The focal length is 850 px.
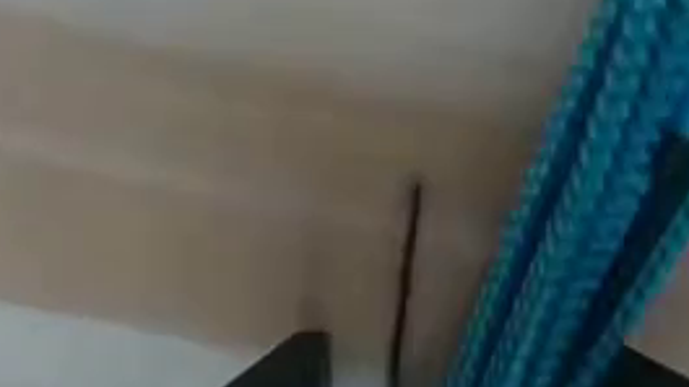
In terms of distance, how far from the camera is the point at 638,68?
0.286 ft

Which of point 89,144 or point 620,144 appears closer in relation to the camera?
point 620,144

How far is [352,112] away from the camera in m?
0.108

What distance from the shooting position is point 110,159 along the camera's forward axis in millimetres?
111

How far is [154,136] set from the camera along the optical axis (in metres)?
0.110

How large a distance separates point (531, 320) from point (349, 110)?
0.114ft

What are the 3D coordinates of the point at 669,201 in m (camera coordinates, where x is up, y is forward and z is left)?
(-0.001, 0.093, -0.036)

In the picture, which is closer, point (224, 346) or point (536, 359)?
point (536, 359)

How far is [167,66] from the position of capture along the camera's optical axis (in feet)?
0.348

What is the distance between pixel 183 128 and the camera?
0.358ft

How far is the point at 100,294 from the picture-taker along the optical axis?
0.119 metres

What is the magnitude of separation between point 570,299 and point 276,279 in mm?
42

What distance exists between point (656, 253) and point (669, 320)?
31 millimetres

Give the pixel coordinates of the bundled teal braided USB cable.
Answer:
[648, 172]

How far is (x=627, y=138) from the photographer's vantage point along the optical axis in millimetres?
89

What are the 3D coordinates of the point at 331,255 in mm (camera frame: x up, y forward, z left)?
(-9, 116, 2)

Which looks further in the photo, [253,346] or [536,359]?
[253,346]

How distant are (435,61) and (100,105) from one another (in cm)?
4.2
